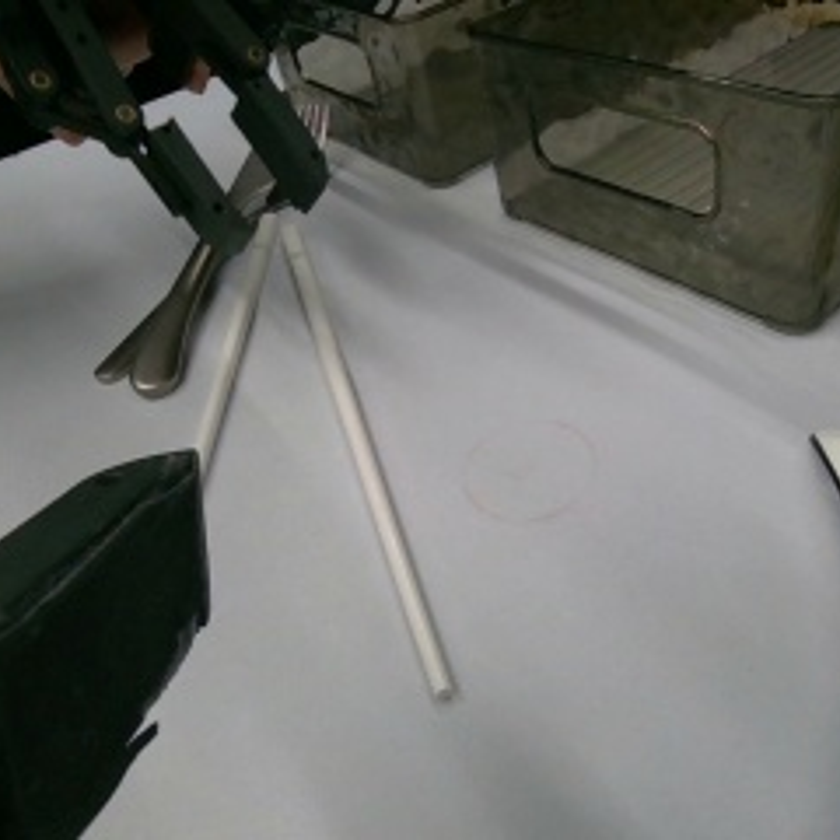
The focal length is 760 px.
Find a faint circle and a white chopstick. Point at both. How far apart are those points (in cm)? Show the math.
Faint circle: pixel (530, 467), depth: about 22.5 cm
White chopstick: pixel (334, 365), depth: about 27.5 cm
Gap across the image: about 7.6 cm
Depth gap = 27.5 - 22.5 = 5.0 cm
Total distance = sqrt(gap across the image^2 + depth gap^2) = sqrt(7.6^2 + 5.0^2) = 9.1 cm
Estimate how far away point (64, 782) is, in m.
0.061
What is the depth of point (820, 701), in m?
0.161
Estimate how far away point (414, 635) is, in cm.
19.0
